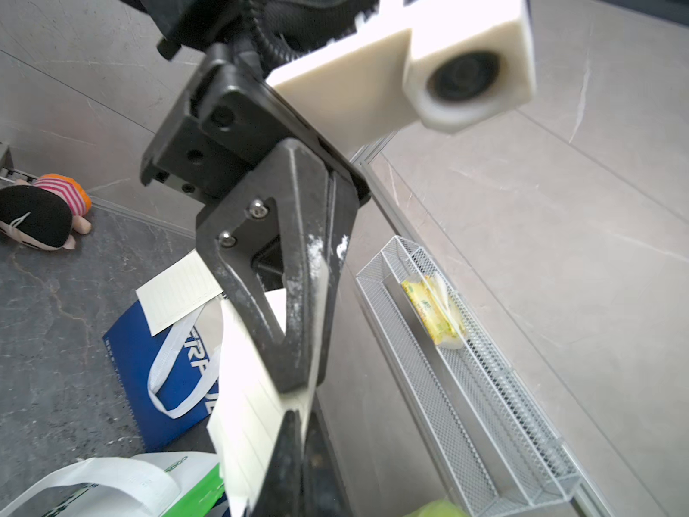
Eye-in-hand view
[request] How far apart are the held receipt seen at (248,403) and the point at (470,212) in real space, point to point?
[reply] 0.665 metres
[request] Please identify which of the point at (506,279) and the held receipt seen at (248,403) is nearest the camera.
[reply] the held receipt seen at (248,403)
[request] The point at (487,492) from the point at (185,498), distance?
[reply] 0.500 metres
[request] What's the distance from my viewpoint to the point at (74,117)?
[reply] 0.527 metres
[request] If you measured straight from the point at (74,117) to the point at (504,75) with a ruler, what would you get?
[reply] 0.778 metres
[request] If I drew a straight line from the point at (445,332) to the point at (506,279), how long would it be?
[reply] 0.176 metres
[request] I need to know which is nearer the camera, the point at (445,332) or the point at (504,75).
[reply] the point at (504,75)
